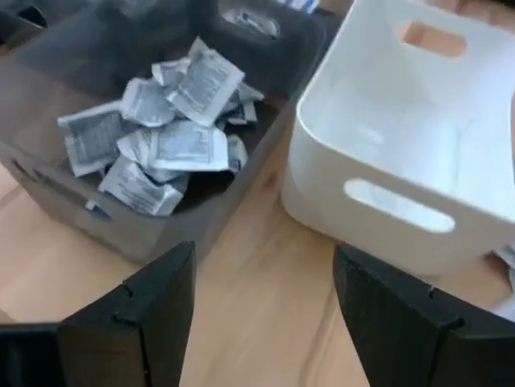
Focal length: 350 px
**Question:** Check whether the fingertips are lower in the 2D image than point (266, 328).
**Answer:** No

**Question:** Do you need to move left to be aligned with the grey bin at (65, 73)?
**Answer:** Yes

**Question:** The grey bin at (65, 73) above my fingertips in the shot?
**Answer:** Yes

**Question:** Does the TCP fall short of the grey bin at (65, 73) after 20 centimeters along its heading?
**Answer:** No

